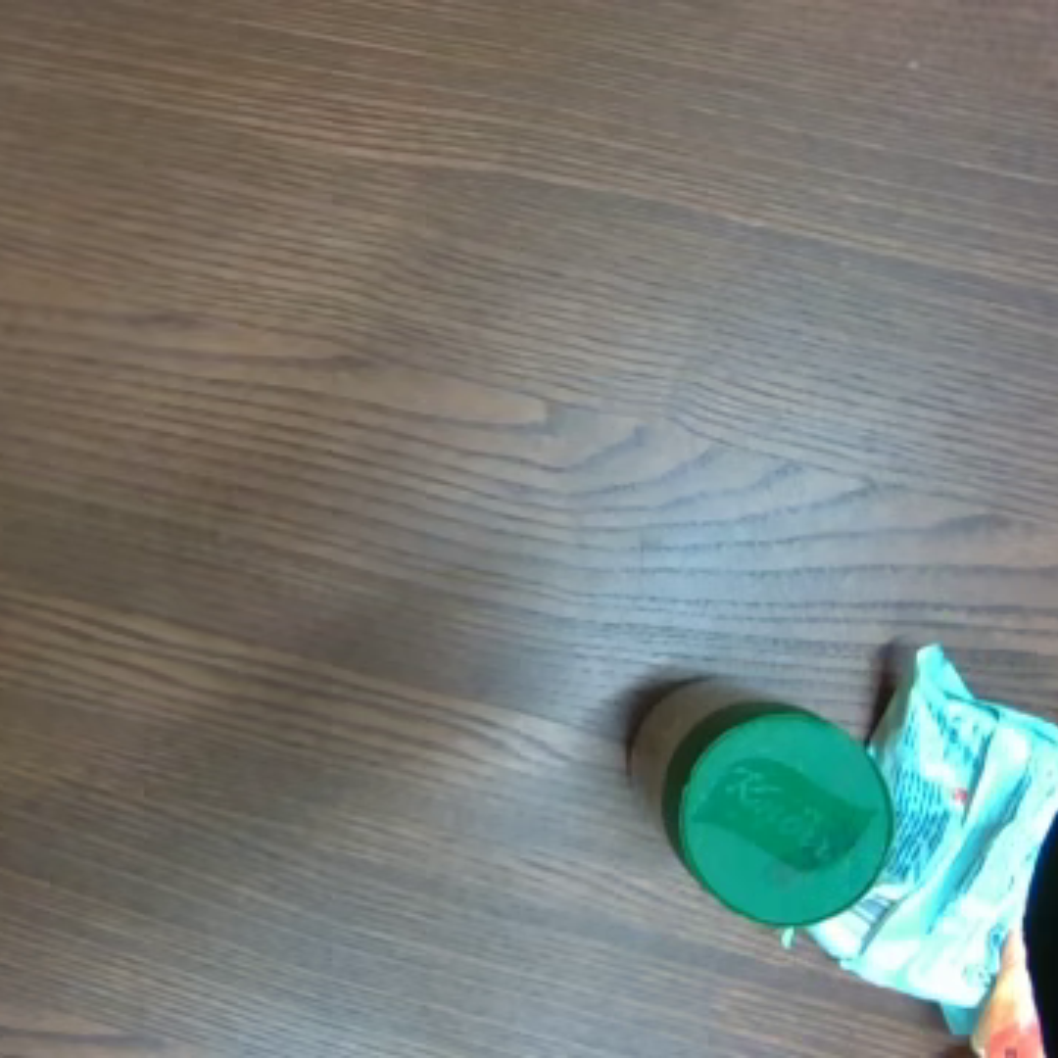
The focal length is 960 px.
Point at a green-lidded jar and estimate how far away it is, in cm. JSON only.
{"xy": [762, 789], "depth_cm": 29.3}
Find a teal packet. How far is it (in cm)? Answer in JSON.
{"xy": [985, 768], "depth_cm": 33.6}
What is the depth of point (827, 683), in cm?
37.5
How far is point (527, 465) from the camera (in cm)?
38.2
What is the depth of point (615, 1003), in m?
0.372
